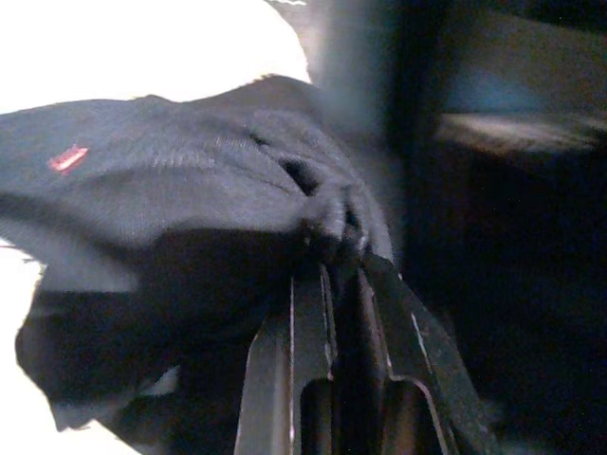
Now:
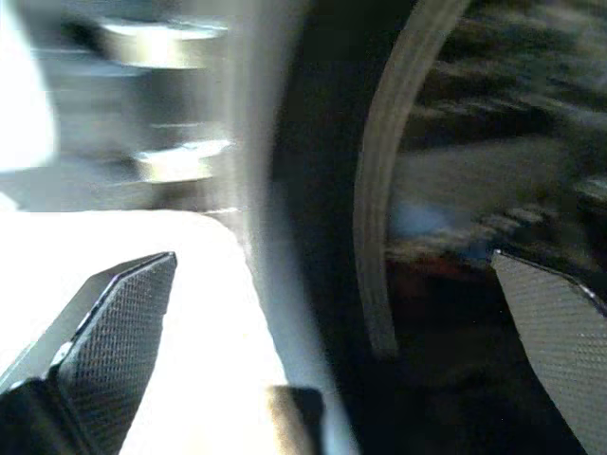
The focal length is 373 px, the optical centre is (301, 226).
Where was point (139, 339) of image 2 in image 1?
on the gripper
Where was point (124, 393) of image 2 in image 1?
on the gripper
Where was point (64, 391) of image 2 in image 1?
on the gripper
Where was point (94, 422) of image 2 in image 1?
on the gripper
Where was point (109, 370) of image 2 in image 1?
on the gripper
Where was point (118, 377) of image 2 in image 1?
on the gripper
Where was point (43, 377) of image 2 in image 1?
on the gripper
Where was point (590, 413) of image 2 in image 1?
on the gripper
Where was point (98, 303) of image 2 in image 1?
on the gripper
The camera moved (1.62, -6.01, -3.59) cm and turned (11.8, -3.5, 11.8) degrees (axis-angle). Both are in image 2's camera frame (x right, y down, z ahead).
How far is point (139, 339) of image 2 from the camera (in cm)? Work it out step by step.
Same point in image 1: it moves with the camera, so can't triangulate
Estimated depth ≈ 8.6 cm
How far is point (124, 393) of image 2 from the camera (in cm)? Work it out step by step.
Same point in image 1: it moves with the camera, so can't triangulate
Estimated depth ≈ 7.7 cm
